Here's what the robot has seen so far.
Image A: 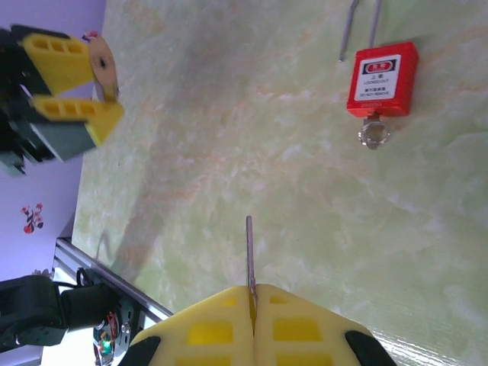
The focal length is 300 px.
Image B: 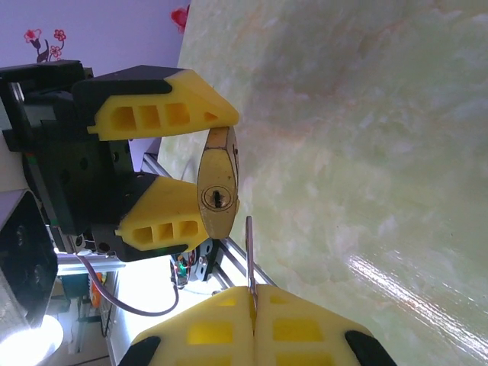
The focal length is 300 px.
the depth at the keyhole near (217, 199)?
Roughly 13.3 cm
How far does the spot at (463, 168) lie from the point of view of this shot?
Roughly 18.3 cm
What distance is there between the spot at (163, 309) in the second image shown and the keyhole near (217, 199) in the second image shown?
Roughly 49.5 cm
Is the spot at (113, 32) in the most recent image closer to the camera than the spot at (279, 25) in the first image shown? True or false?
False
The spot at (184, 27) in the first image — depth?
Roughly 42.0 cm
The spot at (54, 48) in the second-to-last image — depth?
Roughly 24.1 cm
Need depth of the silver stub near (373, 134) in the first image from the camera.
Roughly 21.3 cm
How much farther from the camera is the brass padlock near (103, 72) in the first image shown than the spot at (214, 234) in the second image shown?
8.8 cm
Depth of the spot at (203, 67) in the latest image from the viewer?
Roughly 50.4 cm
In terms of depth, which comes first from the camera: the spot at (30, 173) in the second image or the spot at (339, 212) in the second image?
The spot at (30, 173) in the second image
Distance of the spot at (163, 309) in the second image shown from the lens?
Roughly 55.0 cm
